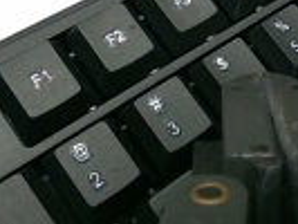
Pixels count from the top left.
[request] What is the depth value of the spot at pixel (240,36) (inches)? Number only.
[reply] 4.8
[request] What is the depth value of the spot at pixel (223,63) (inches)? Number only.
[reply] 4.4
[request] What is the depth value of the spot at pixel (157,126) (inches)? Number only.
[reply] 4.2
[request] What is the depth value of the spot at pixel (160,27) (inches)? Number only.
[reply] 4.6
